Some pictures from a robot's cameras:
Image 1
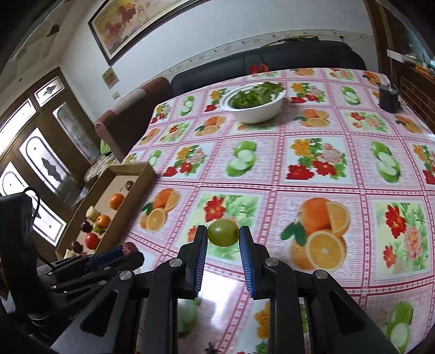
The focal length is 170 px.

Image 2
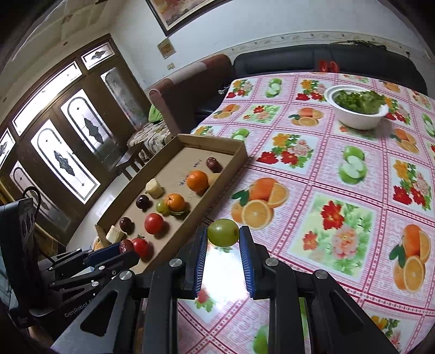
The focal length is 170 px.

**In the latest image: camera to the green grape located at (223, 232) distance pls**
12.0cm.

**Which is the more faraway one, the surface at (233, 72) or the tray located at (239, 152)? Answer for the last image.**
The surface at (233, 72).

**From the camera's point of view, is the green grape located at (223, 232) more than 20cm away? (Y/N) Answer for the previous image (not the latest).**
N.

